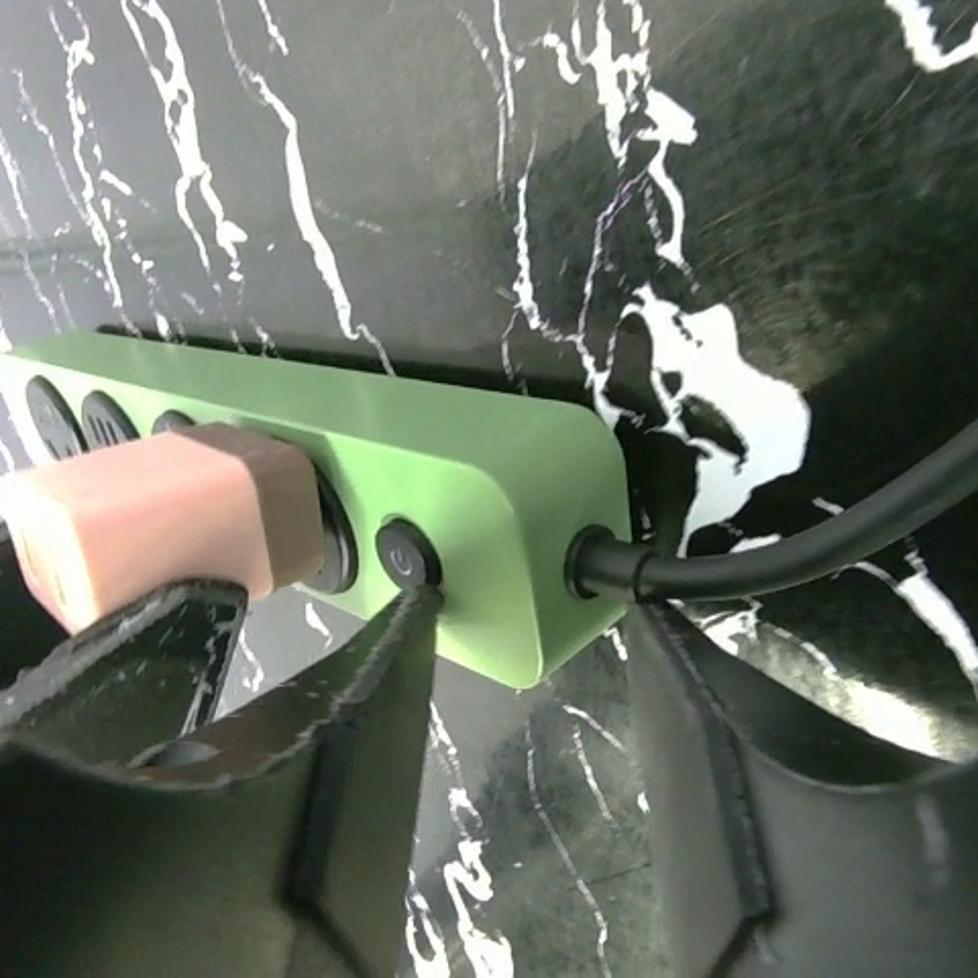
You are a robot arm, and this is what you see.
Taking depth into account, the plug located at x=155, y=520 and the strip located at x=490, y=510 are 6 centimetres apart.
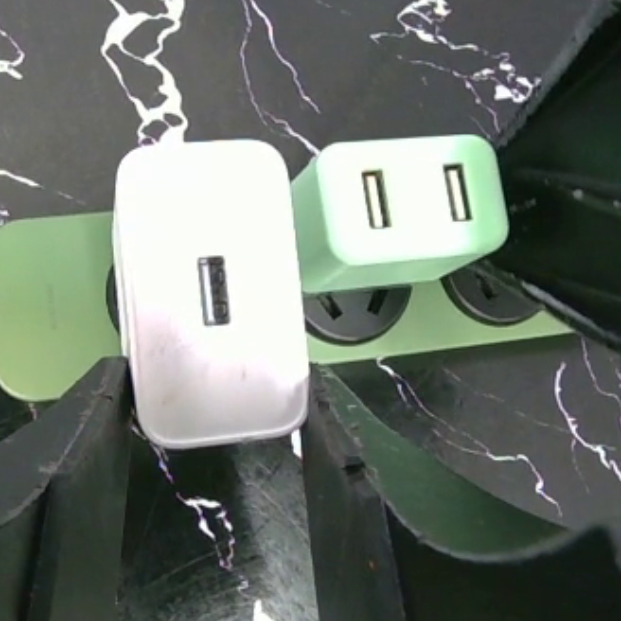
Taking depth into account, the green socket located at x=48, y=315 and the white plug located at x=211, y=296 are 7 centimetres apart.
